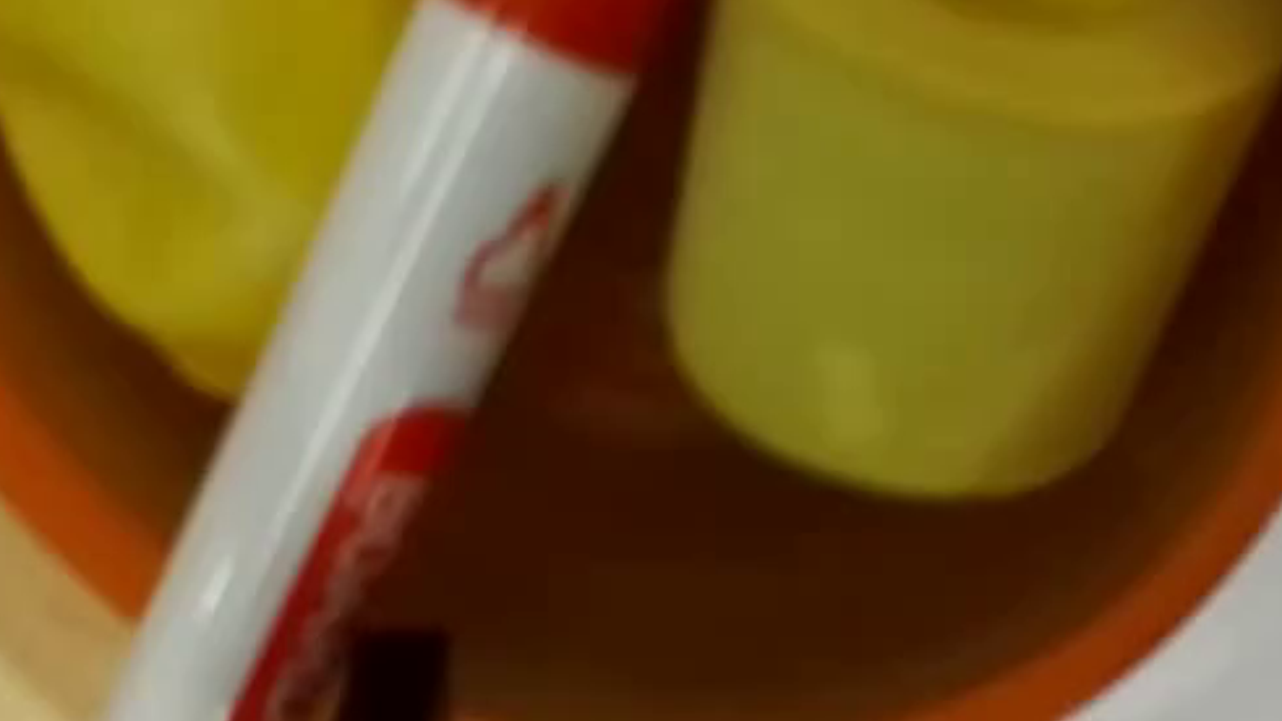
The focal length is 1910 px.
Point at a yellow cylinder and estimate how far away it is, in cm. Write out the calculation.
Position in the image: (1009, 19)
Edge pixels: (700, 104), (1226, 189)
Span in pixels = √((1226 − 700)² + (189 − 104)²) = 533 px
True span ≈ 3.7 cm
Depth = focal length × true span / span in pixels = 1910 × 3.7 / 533 = 13.3 cm
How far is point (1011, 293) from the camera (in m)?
0.131
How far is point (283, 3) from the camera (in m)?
0.135
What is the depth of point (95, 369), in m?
0.156
